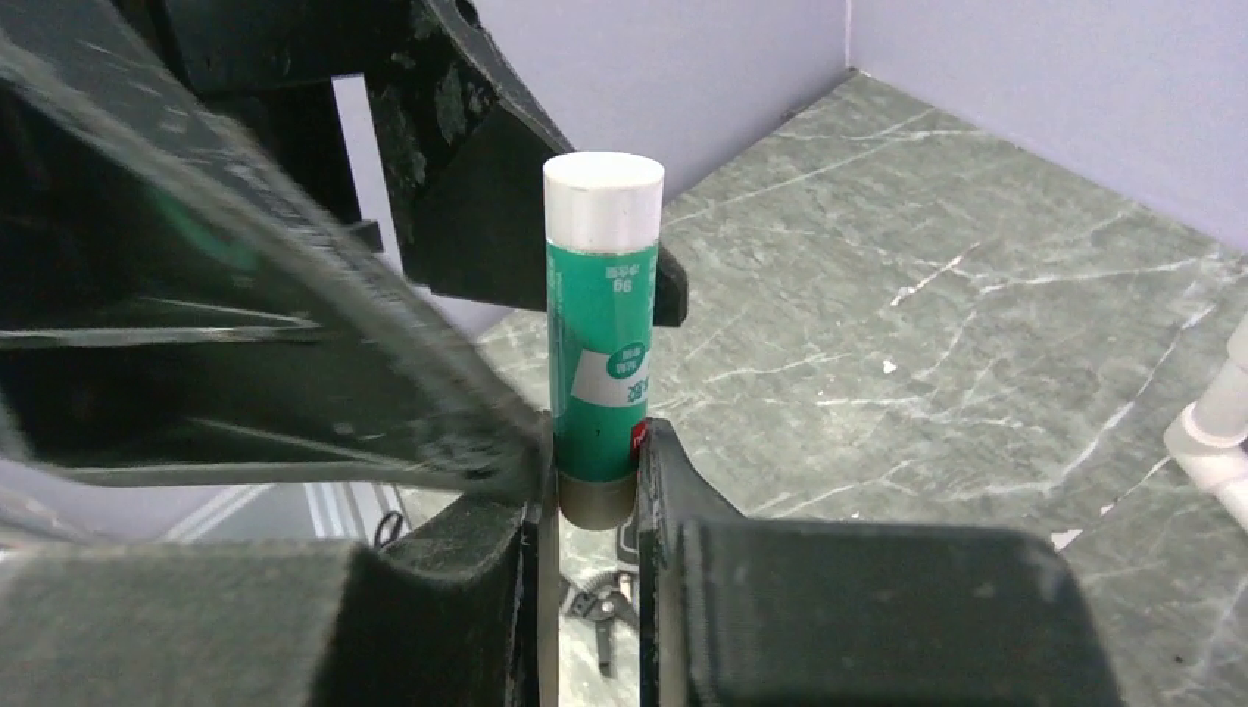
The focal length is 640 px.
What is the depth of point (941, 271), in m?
0.58
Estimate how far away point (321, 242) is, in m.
0.08
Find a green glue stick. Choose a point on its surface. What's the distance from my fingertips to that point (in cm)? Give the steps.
Where the fingertips would meet: pixel (610, 431), depth ≈ 14.9 cm
Green glue stick: pixel (604, 184), depth ≈ 9.7 cm
Ahead = object depth - fingertip depth = 9.7 - 14.9 = -5.2 cm
Right of the fingertips ≈ 0.1 cm
Down from the fingertips ≈ -4.4 cm
Straight-line distance = √(ahead² + right² + down²) = √((-5.2)² + 0.1² + (-4.4)²) = 6.8 cm
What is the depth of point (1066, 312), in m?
0.53
